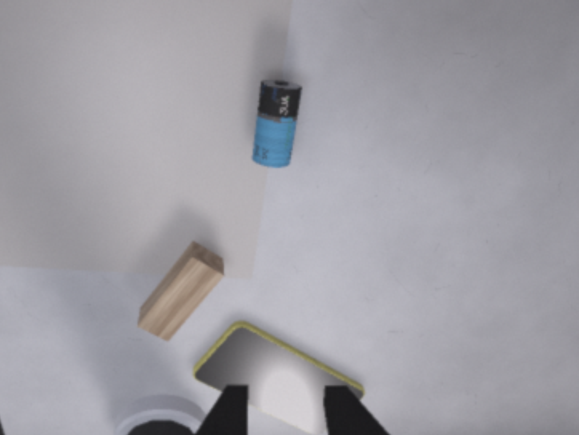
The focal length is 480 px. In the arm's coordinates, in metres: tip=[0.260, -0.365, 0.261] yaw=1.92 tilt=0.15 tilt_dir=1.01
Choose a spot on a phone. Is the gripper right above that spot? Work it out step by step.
Phone: pixel (272, 375)
Where the gripper would land: (237, 142)
Gap right in the picture ≈ 0.031 m
Gap up in the picture ≈ -0.212 m
Picture right, in the arm's axes = (cos(yaw), sin(yaw)) = (cos(1.92), sin(1.92)) = (-0.342, 0.940)
Picture up, in the arm's axes = (-sin(yaw), cos(yaw)) = (-0.940, -0.342)
Move = gap right * picture right + gap up * picture up = 0.031 * (-0.342, 0.940) + (-0.212) * (-0.940, -0.342) = (0.189, 0.102) m
Target = tip + move = (0.260, -0.365) + (0.189, 0.102) = (0.449, -0.263) m
Length of the move = sqrt(0.189^2 + 0.102^2) = 0.215 m
Lined up (within 0.02 m)? 0.215 >= 0.02, so no
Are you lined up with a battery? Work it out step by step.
Battery: pixel (275, 122)
Where the gripper would land: (237, 142)
Gap right in the picture ≈ 0.023 m
Gap up in the picture ≈ 0.022 m
Picture right, in the arm's axes = (cos(yaw), sin(yaw)) = (cos(1.92), sin(1.92)) = (-0.342, 0.940)
Picture up, in the arm's axes = (-sin(yaw), cos(yaw)) = (-0.940, -0.342)
Move = gap right * picture right + gap up * picture up = 0.023 * (-0.342, 0.940) + 0.022 * (-0.940, -0.342) = (-0.029, 0.014) m
Target = tip + move = (0.260, -0.365) + (-0.029, 0.014) = (0.231, -0.351) m
Length of the move = sqrt((-0.029)^2 + 0.014^2) = 0.032 m
Lined up (within 0.02 m)? 0.032 >= 0.02, so no
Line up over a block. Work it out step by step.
Block: pixel (181, 291)
Where the gripper would land: (237, 142)
Gap right in the picture ≈ -0.043 m
Gap up in the picture ≈ -0.104 m
Picture right, in the arm's axes = (cos(yaw), sin(yaw)) = (cos(1.92), sin(1.92)) = (-0.342, 0.940)
Picture up, in the arm's axes = (-sin(yaw), cos(yaw)) = (-0.940, -0.342)
Move = gap right * picture right + gap up * picture up = -0.043 * (-0.342, 0.940) + (-0.104) * (-0.940, -0.342) = (0.112, -0.005) m
Target = tip + move = (0.260, -0.365) + (0.112, -0.005) = (0.372, -0.370) m
Length of the move = sqrt(0.112^2 + (-0.005)^2) = 0.112 m
Lined up already (within 0.02 m)? 0.112 >= 0.02, so no
